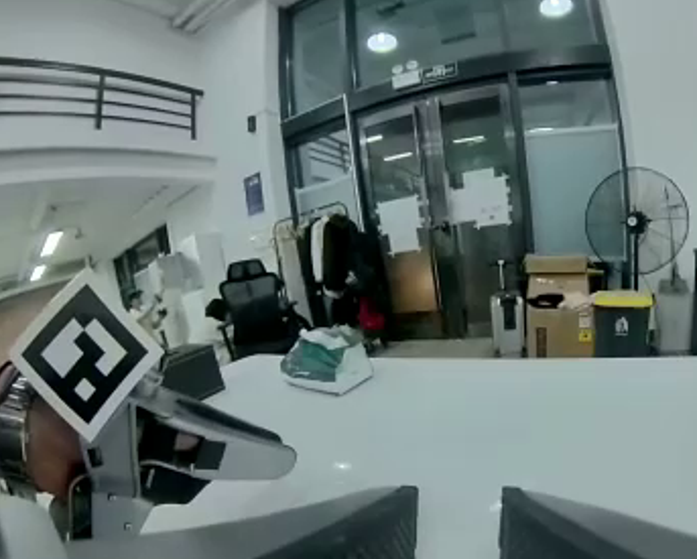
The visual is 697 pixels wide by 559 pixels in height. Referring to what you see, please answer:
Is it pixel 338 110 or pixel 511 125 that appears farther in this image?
pixel 338 110

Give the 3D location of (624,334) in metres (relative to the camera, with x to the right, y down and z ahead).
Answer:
(1.695, 0.287, 1.370)

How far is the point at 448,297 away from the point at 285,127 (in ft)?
9.090

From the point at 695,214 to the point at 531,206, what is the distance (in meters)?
1.424

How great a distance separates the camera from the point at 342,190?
11.513ft

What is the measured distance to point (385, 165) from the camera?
10.538 ft

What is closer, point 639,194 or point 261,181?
point 639,194

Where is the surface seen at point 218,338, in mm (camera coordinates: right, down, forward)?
(-1234, 509, 2956)

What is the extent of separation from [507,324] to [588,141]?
73.45 inches

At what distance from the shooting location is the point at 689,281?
4.626 feet

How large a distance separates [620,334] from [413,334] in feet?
7.075

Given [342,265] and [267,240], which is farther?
[267,240]

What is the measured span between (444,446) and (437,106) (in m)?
3.231

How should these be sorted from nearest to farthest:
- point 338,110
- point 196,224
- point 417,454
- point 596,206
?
point 417,454 → point 596,206 → point 338,110 → point 196,224

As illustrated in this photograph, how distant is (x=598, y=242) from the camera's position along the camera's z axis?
2.129m

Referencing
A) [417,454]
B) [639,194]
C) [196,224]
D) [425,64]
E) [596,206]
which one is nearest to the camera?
[417,454]

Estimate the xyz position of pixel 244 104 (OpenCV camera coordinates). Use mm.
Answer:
(-1343, -2096, 3759)

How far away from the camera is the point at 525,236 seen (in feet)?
8.059

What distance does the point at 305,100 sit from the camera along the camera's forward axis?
3.773 meters

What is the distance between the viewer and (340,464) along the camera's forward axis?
298 mm

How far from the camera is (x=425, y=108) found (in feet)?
9.479

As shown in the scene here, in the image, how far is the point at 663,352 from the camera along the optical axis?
4.869 ft

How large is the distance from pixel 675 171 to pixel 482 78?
1.903 metres
